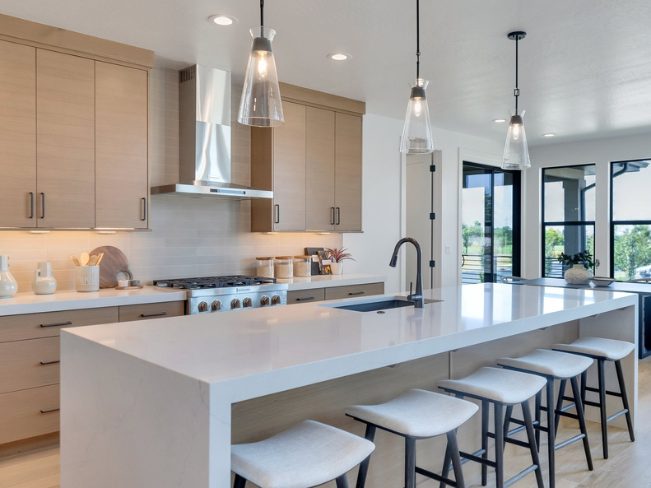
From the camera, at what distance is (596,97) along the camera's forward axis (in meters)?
4.92

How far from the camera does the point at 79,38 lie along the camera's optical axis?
353 centimetres

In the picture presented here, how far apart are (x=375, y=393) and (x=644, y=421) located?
7.63 ft

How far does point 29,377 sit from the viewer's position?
320 centimetres

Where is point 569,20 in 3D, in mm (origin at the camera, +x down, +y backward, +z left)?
(-1307, -3129, -1432)

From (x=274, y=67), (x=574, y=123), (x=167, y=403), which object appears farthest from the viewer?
(x=574, y=123)

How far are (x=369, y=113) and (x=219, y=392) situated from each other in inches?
188

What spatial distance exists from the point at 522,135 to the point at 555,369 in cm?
132

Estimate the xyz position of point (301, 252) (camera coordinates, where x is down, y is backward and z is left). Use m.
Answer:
(0.08, -5.23, 0.22)

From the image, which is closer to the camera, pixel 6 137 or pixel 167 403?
pixel 167 403

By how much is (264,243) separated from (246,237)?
0.66 ft

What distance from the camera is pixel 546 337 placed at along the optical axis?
3371 mm

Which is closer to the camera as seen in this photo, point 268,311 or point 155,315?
point 268,311

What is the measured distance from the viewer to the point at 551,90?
467 cm

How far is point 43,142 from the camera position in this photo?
11.3ft

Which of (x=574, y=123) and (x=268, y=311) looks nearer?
(x=268, y=311)

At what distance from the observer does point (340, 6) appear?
9.84ft

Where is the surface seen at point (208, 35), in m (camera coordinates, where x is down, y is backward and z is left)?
(-1.31, -3.49, 0.73)

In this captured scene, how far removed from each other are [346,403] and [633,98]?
436 cm

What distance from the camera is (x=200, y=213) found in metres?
4.51

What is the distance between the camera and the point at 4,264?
3.34 m

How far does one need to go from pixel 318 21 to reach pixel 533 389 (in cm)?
233

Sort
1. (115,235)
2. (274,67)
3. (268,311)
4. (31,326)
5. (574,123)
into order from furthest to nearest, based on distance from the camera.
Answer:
1. (574,123)
2. (115,235)
3. (31,326)
4. (268,311)
5. (274,67)
